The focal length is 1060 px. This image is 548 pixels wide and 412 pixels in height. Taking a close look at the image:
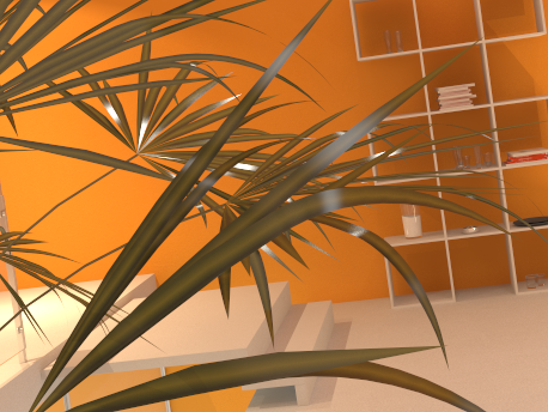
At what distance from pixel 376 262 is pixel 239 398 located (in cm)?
134

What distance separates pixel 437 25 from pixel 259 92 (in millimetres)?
6014

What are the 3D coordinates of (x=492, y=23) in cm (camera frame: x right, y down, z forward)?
(144, -120, 693)

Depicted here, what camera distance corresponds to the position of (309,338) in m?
5.70

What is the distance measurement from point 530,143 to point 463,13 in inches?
37.9

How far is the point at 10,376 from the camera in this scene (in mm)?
4898

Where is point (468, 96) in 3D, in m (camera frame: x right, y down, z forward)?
(1.23, -0.69, 6.66)

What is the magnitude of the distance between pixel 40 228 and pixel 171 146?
16.2 feet

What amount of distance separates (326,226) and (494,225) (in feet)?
20.9

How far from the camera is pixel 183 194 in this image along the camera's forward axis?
117cm

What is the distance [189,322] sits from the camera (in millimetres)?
5796

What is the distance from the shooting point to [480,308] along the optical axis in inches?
256

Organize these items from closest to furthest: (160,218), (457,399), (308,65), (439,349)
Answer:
1. (457,399)
2. (160,218)
3. (439,349)
4. (308,65)

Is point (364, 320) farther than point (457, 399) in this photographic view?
Yes

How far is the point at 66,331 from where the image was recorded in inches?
228

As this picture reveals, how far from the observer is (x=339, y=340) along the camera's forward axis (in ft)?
20.3

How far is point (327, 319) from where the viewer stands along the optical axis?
6267 mm

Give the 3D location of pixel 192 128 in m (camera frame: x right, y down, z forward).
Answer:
(-0.22, -0.21, 2.87)

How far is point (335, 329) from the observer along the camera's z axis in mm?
6486

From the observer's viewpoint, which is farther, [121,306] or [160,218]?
[121,306]

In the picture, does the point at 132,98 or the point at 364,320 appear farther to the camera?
the point at 132,98

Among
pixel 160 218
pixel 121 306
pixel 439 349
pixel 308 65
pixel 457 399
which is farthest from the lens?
pixel 308 65
